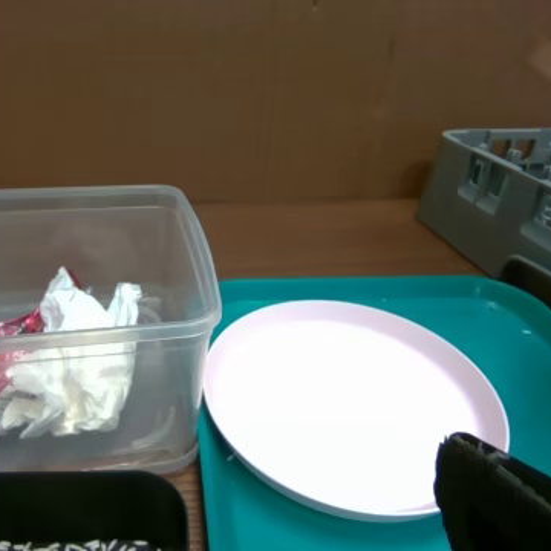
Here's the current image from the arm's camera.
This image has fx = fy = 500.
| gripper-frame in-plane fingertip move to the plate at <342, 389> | 9.5 cm to the right and 14.3 cm down |
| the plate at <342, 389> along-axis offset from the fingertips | 19.6 cm |
